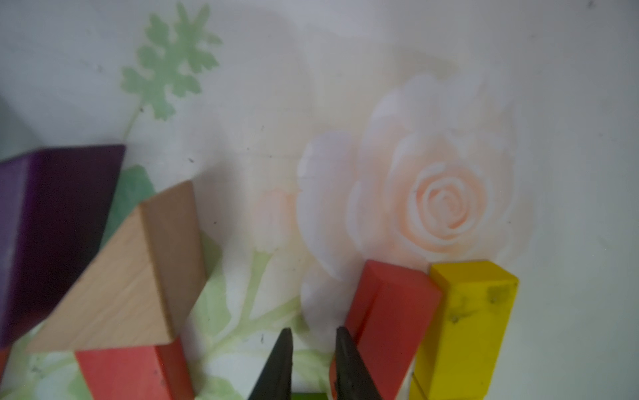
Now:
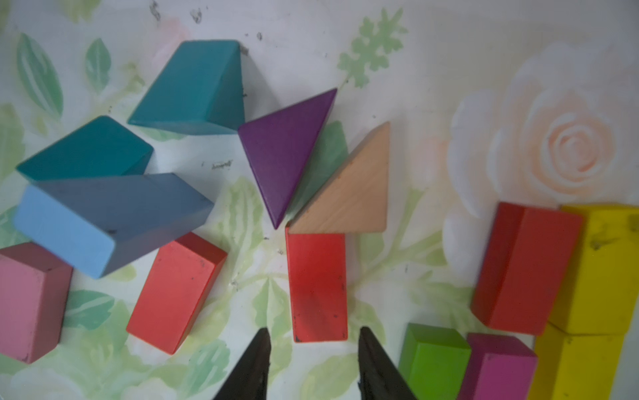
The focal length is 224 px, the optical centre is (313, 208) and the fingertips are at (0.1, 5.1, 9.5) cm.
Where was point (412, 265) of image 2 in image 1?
[268, 334]
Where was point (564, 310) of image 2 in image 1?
[427, 379]
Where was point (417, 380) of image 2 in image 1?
out of view
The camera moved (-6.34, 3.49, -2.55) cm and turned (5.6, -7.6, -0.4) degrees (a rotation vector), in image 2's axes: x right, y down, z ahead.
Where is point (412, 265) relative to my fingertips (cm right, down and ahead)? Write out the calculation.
In image 1: (268, 334)
Lens distortion: small
Without the rotation = (268, 334) rotated by (-5.6, 7.6, 0.4) degrees = (295, 362)
Parallax in x = 295 - 412 = -117 px
Pixels from centre = 295 - 313 = -18 px
Depth = (focal length · move right - pixels from centre · move ahead) / parallax = (224 · (-6.34) - (-18) · (-2.55)) / (-117) = (-1420.16 - 45.9) / (-117) = -1466.06 / (-117) = 12.5 cm
Right of the camera ≈ 5.6 cm
Down from the camera ≈ 2.9 cm
From the fingertips = (right, down, depth) - fingertips = (5.6, 2.9, 12.5) - (0.1, 5.1, 9.5) = (5.5, -2.2, 3.0) cm
Between the fingers? no
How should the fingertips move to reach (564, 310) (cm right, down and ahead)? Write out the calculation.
In image 1: (427, 379)
Lens distortion: small
Without the rotation = (427, 379) rotated by (-5.6, 7.6, 0.4) degrees = (479, 435)
Parallax in y = 435 - 310 = 125 px
Pixels from centre = 435 - 208 = 227 px
Depth = (focal length · move down - pixels from centre · move ahead) / parallax = (224 · 3.49 - 227 · (-2.55)) / 125 = (781.76 - (-578.85)) / 125 = 1360.61 / 125 = 10.9 cm
Right of the camera ≈ 12.3 cm
Down from the camera ≈ 4.6 cm
From the fingertips = (right, down, depth) - fingertips = (12.3, 4.6, 10.9) - (0.1, 5.1, 9.5) = (12.2, -0.5, 1.4) cm
Between the fingers? no
